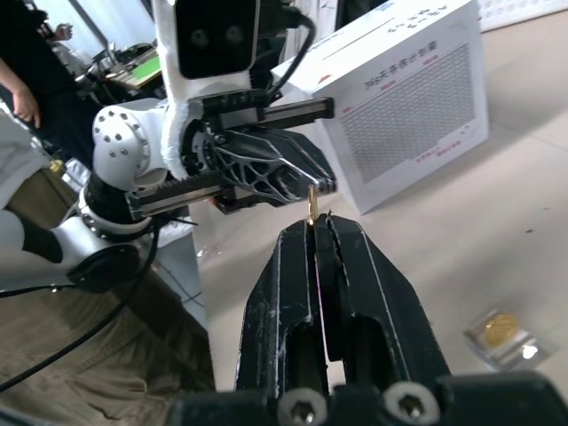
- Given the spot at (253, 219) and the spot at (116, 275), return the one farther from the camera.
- the spot at (253, 219)
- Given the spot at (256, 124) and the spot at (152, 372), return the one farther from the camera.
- the spot at (152, 372)
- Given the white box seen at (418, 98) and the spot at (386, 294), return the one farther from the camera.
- the white box seen at (418, 98)
